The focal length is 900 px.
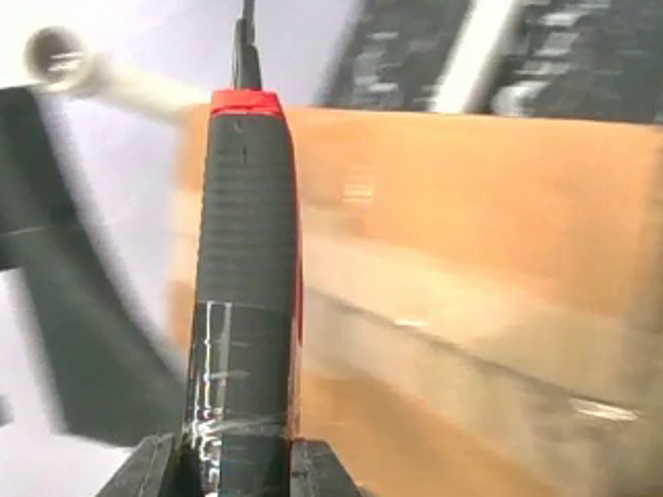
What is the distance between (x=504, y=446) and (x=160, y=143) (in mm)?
641

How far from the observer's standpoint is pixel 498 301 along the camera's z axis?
0.26 meters

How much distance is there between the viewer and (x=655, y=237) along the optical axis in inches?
8.80

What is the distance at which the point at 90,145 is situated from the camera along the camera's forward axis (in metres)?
0.82

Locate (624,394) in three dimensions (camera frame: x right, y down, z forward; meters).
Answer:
(0.074, 0.038, 0.230)

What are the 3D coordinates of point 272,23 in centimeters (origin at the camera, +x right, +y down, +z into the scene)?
(-5.6, -20.5, 85.7)

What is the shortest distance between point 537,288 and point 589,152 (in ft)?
0.13

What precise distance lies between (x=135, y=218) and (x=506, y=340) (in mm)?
644

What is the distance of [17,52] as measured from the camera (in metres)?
0.46

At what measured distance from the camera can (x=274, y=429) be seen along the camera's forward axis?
0.14 metres

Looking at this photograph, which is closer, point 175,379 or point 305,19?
point 175,379

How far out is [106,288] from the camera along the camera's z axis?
0.23 meters

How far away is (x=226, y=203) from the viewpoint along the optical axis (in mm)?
145

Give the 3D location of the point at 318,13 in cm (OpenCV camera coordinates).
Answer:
(-1.4, -21.7, 87.2)

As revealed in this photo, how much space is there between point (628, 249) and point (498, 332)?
49 mm

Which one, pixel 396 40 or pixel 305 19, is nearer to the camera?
pixel 396 40

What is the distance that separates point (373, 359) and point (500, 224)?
75 mm

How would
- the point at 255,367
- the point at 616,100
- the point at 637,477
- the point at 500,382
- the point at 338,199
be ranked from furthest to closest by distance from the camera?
the point at 616,100, the point at 338,199, the point at 500,382, the point at 637,477, the point at 255,367

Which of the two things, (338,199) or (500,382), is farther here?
(338,199)

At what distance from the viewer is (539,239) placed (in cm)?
25.2

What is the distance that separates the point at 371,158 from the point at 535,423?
116 mm

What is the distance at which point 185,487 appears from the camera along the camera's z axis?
0.14 m

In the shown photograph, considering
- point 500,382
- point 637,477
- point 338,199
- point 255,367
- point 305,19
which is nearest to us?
point 255,367
